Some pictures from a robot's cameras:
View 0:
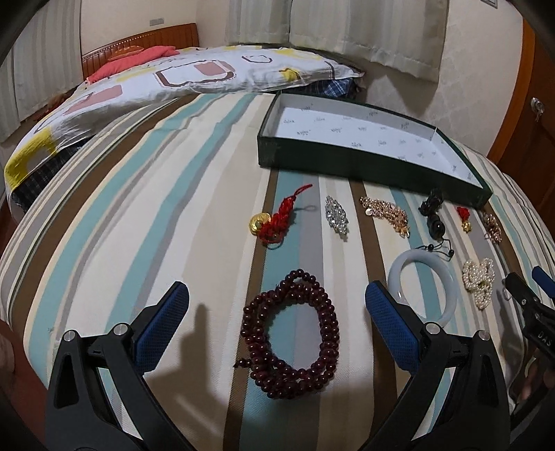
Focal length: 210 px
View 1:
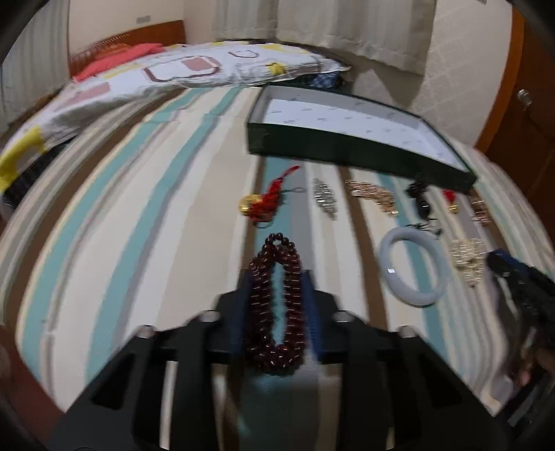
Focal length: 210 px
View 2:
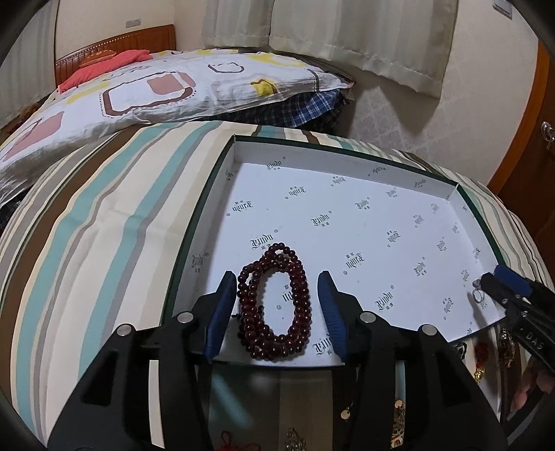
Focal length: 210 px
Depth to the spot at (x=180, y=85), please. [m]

Approx. 0.447 m.

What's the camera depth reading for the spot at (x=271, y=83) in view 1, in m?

Approx. 0.332 m.

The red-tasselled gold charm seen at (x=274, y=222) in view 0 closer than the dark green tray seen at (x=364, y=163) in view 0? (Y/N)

Y.

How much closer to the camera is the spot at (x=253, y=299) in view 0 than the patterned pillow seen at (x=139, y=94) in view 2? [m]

0.253 m.

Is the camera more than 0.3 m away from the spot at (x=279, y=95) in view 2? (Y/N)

Y.

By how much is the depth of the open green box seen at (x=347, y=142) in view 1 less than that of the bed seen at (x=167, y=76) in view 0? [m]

0.287 m.

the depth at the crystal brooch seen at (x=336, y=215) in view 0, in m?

Approx. 0.173 m.

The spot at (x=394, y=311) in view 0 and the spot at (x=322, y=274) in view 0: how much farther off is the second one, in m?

Approx. 0.062 m.

